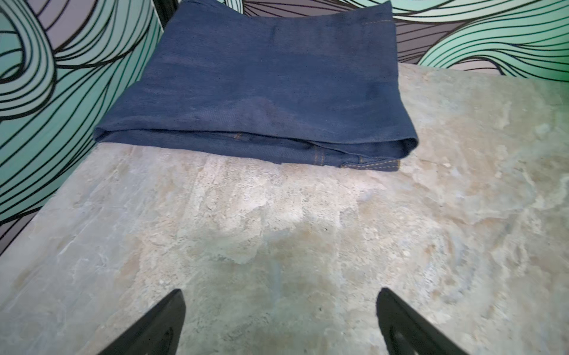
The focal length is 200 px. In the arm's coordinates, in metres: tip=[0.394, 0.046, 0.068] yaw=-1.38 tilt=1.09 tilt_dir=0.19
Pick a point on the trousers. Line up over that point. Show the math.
Trousers: at (261, 86)
Spot straight below the gripper: (277, 311)
Offset right in the picture ≈ -0.022 m
Offset up in the picture ≈ 0.229 m
Picture right, in the arm's axes = (cos(yaw), sin(yaw)) = (cos(-1.38), sin(-1.38)) = (0.190, -0.982)
Picture up, in the arm's axes = (-sin(yaw), cos(yaw)) = (0.982, 0.190)
Move = offset right × picture right + offset up × picture up = -0.022 × (0.190, -0.982) + 0.229 × (0.982, 0.190) = (0.221, 0.065) m
Target = tip + move = (0.394, 0.046) + (0.221, 0.065) = (0.615, 0.111) m
Length of the move = √(0.221² + 0.065²) = 0.230 m
Lined up before the move (within 0.02 m)? 0.230 ≥ 0.02, so no
